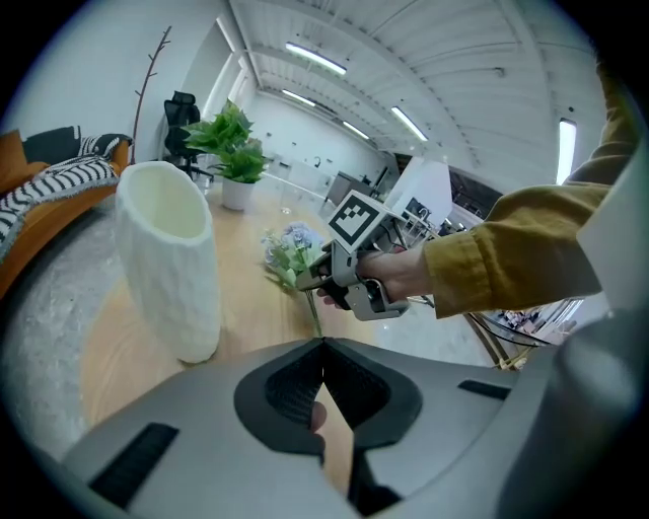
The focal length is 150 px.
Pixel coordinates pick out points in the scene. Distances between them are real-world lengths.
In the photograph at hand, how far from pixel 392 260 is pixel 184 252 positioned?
7.97 inches

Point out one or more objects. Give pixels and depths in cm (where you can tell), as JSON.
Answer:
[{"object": "flowers", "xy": [289, 248], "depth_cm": 28.6}, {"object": "vase", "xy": [168, 260]}]

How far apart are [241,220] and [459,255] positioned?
1.670ft

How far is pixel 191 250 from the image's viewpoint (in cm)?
6.6

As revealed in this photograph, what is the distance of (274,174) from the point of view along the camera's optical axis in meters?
3.49

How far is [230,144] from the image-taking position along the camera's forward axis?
12.38 inches

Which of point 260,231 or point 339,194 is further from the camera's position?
point 339,194

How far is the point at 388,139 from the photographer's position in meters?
4.34

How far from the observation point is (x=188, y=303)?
0.259 feet

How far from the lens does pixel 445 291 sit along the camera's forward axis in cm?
15.0

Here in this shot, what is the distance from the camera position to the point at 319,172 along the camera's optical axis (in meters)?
3.64

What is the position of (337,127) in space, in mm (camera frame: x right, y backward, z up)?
(507, -4577, 4936)

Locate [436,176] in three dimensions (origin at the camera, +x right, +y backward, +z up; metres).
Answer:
(3.825, -4.127, 2.868)

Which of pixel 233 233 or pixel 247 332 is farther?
pixel 233 233

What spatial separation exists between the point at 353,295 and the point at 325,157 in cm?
639.4

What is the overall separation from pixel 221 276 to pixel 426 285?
0.33 meters

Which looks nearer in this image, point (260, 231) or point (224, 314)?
point (224, 314)

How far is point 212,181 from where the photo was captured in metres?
1.64
